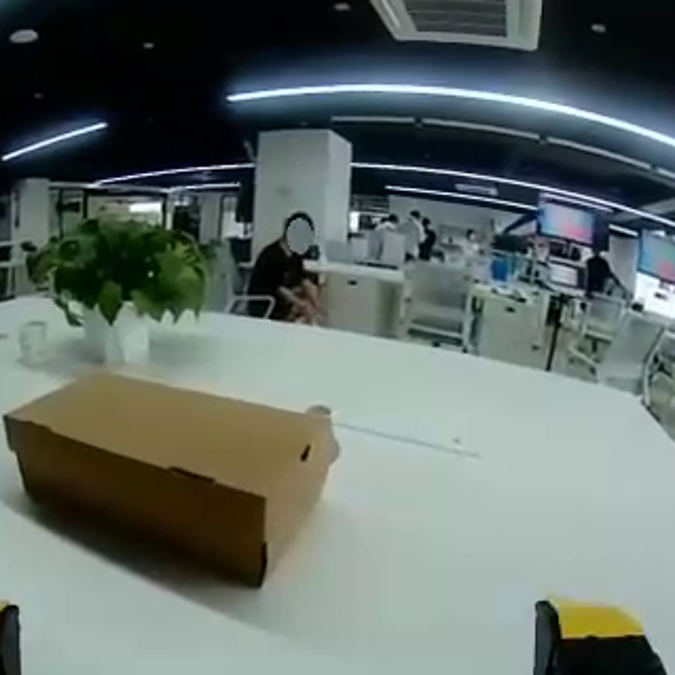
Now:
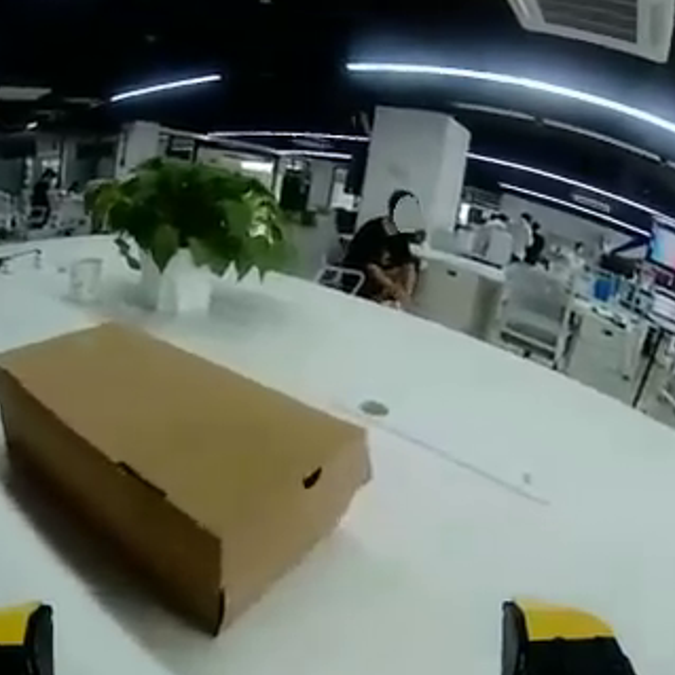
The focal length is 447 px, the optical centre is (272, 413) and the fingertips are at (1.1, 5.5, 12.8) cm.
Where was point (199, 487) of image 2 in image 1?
[233, 471]
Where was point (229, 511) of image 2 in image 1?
[260, 483]
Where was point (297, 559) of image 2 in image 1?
[299, 524]
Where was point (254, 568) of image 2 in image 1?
[278, 529]
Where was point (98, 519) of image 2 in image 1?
[138, 522]
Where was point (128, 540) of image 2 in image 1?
[170, 531]
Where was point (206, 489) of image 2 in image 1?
[238, 471]
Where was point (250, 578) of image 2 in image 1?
[276, 538]
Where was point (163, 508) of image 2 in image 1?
[211, 491]
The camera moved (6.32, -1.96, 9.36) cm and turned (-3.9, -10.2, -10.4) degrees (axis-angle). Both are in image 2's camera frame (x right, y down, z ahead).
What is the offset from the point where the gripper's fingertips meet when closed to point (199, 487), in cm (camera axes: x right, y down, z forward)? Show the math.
Match in image 1: (233, 471)
Lens distortion: small
Without the rotation = (233, 471) rotated by (3.9, 10.2, 10.4) degrees = (305, 440)
Disparity in x = 305 - 199 = 106 px
Pixels from centre = 305 - 272 = 33 px
Depth = (focal length * move right - pixels from centre * move ahead) / disparity = (447 * 6.32 - 33 * 9.36) / 106 = (2825.04 - 308.88) / 106 = 2516.16 / 106 = 23.7 cm
Right of the camera = (x - centre x) * depth / focal length = (199 - 272) * 23.7 / 447 = -3.9 cm
Down from the camera = (y - centre y) * depth / focal length = (487 - 413) * 23.7 / 447 = 3.9 cm
From the fingertips = (right, down, depth) - fingertips = (-3.9, 3.9, 23.7) - (1.1, 5.5, 12.8) = (-5.0, -1.6, 10.9) cm
Would closing now pinch that exact spot? no
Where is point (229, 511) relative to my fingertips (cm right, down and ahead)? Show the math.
Match in image 1: (260, 483)
Lens distortion: small
Without the rotation = (260, 483) rotated by (3.9, 10.2, 10.4) degrees = (330, 457)
Disparity in x = 330 - 229 = 101 px
Pixels from centre = 330 - 272 = 58 px
Depth = (focal length * move right - pixels from centre * move ahead) / disparity = (447 * 6.32 - 58 * 9.36) / 101 = (2825.04 - 542.88) / 101 = 2282.16 / 101 = 22.6 cm
Right of the camera = (x - centre x) * depth / focal length = (229 - 272) * 22.6 / 447 = -2.2 cm
Down from the camera = (y - centre y) * depth / focal length = (511 - 413) * 22.6 / 447 = 5.0 cm
From the fingertips = (right, down, depth) - fingertips = (-2.2, 5.0, 22.6) - (1.1, 5.5, 12.8) = (-3.3, -0.5, 9.8) cm
Would closing now pinch that exact spot? no
